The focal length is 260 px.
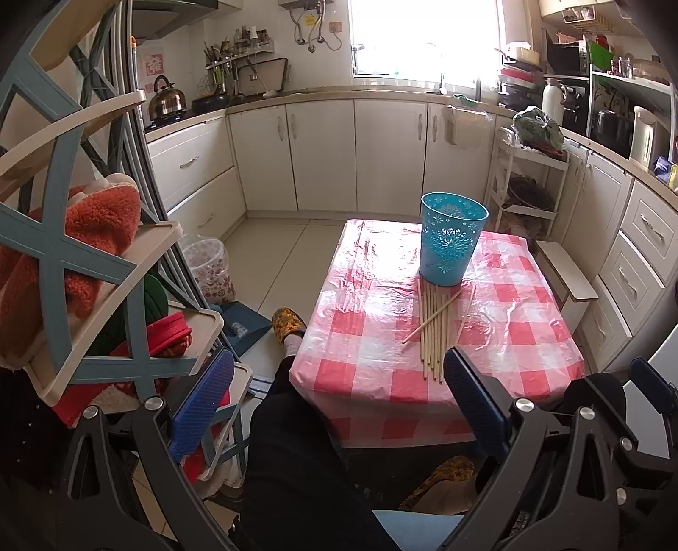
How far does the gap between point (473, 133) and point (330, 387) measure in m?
1.217

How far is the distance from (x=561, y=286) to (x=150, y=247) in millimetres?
1198

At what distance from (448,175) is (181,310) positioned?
1.359 m

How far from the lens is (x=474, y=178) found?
121.0 cm

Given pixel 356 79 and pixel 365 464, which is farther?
pixel 356 79

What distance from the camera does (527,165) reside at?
102.9 cm

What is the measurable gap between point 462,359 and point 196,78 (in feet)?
7.378

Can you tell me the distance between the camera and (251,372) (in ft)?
1.568

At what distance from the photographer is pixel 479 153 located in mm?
1117

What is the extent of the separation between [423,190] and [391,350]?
3.855 feet

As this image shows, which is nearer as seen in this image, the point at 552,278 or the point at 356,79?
the point at 552,278

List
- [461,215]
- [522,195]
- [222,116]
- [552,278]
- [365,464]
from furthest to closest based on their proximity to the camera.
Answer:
[222,116]
[522,195]
[552,278]
[365,464]
[461,215]

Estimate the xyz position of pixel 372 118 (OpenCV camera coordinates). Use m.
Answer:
(0.176, -0.790, 1.143)

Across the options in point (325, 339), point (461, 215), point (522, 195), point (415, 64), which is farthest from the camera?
point (415, 64)

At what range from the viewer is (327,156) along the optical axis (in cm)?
132.2

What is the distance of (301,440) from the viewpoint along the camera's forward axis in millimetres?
343

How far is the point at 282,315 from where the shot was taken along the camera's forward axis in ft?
2.945

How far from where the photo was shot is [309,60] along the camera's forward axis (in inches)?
53.20

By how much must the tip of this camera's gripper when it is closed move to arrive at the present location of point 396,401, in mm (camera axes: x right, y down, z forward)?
(84, 143, 203)

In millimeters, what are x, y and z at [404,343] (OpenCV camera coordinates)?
(110, 111, 408)

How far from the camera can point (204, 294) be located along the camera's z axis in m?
0.977

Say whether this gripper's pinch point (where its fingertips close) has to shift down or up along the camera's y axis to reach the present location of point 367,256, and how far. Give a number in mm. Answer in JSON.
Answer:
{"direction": "up", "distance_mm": 79}

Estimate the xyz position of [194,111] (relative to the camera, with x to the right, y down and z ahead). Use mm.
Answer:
(-900, -1033, 1221)

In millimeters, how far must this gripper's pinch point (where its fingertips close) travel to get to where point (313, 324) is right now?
318

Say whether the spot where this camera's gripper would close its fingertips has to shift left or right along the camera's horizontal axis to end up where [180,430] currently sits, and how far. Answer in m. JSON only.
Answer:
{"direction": "left", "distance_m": 0.051}

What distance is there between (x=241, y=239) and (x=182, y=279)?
1.045 meters

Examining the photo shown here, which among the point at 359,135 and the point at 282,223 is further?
the point at 282,223
